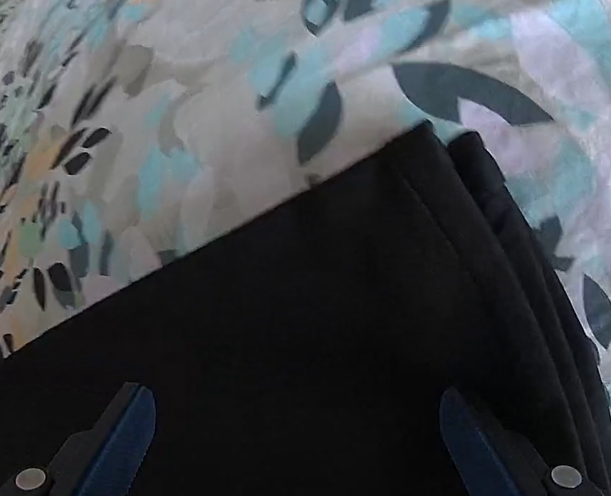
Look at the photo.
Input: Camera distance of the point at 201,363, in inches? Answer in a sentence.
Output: The point at 201,363 has a depth from the camera of 6.4in.
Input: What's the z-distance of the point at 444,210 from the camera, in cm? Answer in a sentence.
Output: The range from the camera to the point at 444,210 is 12.4cm.
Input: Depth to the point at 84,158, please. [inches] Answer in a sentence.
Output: Along the camera's viewing axis, the point at 84,158 is 10.6in out.
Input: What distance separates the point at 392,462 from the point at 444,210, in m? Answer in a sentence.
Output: The direct distance between the point at 392,462 and the point at 444,210 works out to 0.076m.
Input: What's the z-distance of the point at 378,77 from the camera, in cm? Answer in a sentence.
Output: The camera is separated from the point at 378,77 by 17.0cm.
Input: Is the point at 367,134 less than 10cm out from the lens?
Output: No
